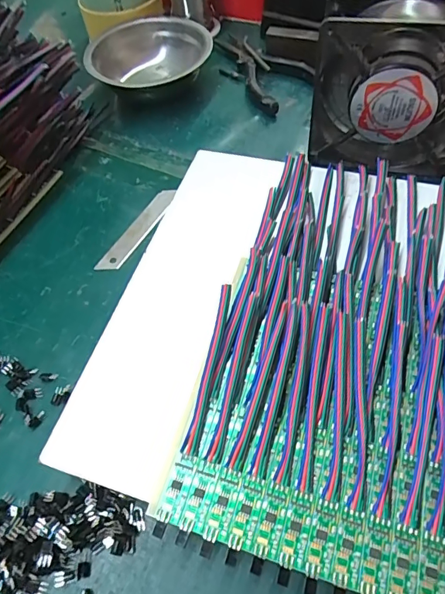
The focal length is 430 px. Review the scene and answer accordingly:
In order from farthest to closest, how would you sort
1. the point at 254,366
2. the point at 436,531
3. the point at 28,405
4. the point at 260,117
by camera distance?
the point at 260,117 → the point at 28,405 → the point at 254,366 → the point at 436,531

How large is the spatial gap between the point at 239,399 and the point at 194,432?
0.098 feet

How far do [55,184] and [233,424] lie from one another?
285 mm

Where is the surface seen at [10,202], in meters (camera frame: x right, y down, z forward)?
(-0.185, -0.083, 0.379)

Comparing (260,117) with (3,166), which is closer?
(3,166)

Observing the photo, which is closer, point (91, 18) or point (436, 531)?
point (436, 531)

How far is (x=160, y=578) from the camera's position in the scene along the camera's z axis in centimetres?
22.7

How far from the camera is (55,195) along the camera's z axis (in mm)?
390

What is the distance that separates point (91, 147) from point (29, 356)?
0.22 meters

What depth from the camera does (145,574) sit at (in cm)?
22.8

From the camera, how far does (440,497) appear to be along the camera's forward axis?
0.679 feet

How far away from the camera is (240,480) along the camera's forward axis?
21.8 centimetres

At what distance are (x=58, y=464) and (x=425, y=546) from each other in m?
0.18

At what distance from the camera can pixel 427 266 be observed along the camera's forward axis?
26.8cm

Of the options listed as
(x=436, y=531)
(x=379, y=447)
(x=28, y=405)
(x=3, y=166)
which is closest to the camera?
(x=436, y=531)

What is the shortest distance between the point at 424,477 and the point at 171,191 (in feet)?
0.93

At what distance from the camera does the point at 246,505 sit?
21.1 cm

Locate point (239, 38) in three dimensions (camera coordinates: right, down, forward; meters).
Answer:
(0.018, -0.285, 0.480)

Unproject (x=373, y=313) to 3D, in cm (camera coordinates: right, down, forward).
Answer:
(9.1, 1.0, 26.3)

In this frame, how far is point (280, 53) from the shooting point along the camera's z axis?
0.46 m

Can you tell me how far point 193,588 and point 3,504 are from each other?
0.12 meters

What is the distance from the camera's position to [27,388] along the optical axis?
0.29m
